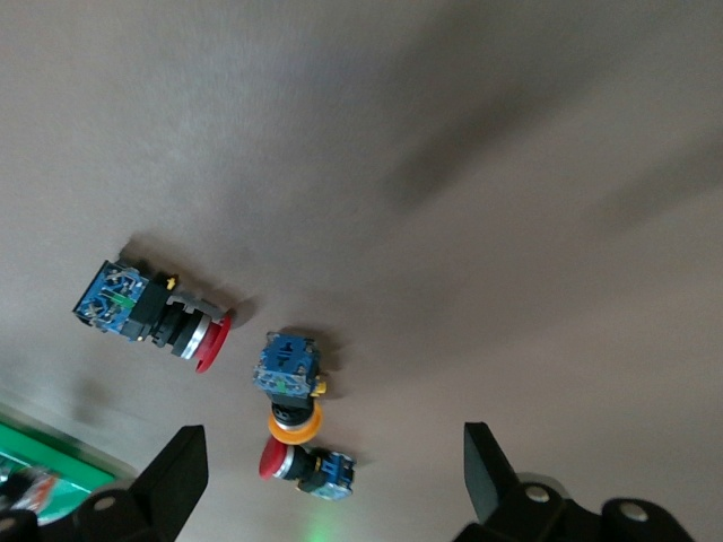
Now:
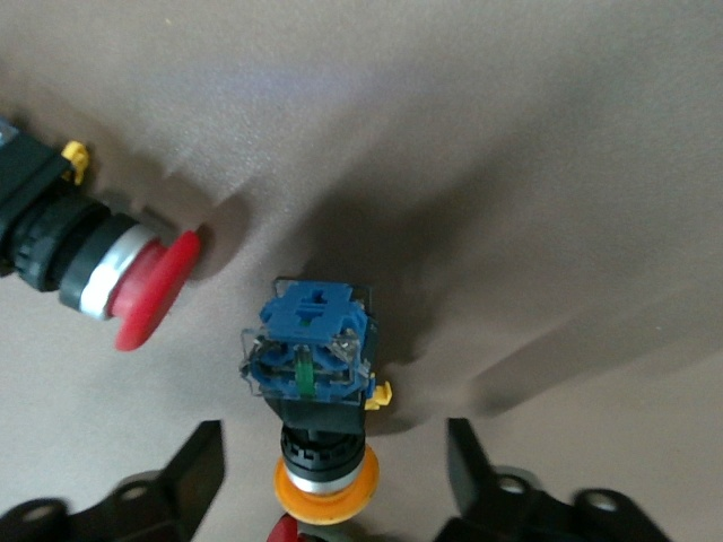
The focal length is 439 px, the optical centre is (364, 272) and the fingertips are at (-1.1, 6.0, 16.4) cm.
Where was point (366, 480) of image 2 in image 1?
[314, 423]
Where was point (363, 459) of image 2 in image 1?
[313, 415]
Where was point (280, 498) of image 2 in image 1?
[272, 431]
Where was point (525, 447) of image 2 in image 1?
[400, 409]
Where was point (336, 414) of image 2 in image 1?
[295, 400]
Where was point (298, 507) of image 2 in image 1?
[280, 436]
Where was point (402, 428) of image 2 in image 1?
[337, 397]
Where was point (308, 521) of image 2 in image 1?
[285, 442]
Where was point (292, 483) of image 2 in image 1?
[277, 425]
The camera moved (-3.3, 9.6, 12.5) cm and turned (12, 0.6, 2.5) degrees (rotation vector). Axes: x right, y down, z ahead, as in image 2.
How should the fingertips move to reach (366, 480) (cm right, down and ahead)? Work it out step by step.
Match in image 1: (314, 423)
Lens distortion: small
Corrected for the turn = (314, 423) rotated by (-12, -0.6, -2.5) degrees = (313, 538)
Parallax in y = 538 - 480 = 58 px
Pixels from centre = 538 - 272 = 266 px
Depth = (focal length * move down - pixels from centre * move ahead) / parallax = (439 * 9.6 - 266 * 12.5) / 58 = (4214.4 - 3325) / 58 = 889.4 / 58 = 15.3 cm
Right of the camera = (x - centre x) * depth / focal length = (366 - 364) * 15.3 / 439 = 0.1 cm
Down from the camera = (y - centre y) * depth / focal length = (480 - 272) * 15.3 / 439 = 7.2 cm
Offset = (right, down, depth) - fingertips = (0.1, 7.2, 15.3) - (-1.1, 6.0, 16.4) = (1.2, 1.2, -1.1) cm
Would closing now pinch that exact spot? maybe
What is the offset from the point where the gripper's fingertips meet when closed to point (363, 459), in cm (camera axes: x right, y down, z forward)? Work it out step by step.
Match in image 1: (313, 415)
Lens distortion: small
Corrected for the turn = (313, 415) rotated by (-12, -0.6, -2.5) degrees = (312, 529)
Parallax in y = 529 - 459 = 70 px
Pixels from centre = 529 - 272 = 257 px
Depth = (focal length * move down - pixels from centre * move ahead) / parallax = (439 * 9.6 - 257 * 12.5) / 70 = (4214.4 - 3212.5) / 70 = 1001.9 / 70 = 14.3 cm
Right of the camera = (x - centre x) * depth / focal length = (363 - 364) * 14.3 / 439 = 0.0 cm
Down from the camera = (y - centre y) * depth / focal length = (459 - 272) * 14.3 / 439 = 6.1 cm
Offset = (right, down, depth) - fingertips = (0.0, 6.1, 14.3) - (-1.1, 6.0, 16.4) = (1.1, 0.1, -2.1) cm
Would closing now pinch that exact spot? yes
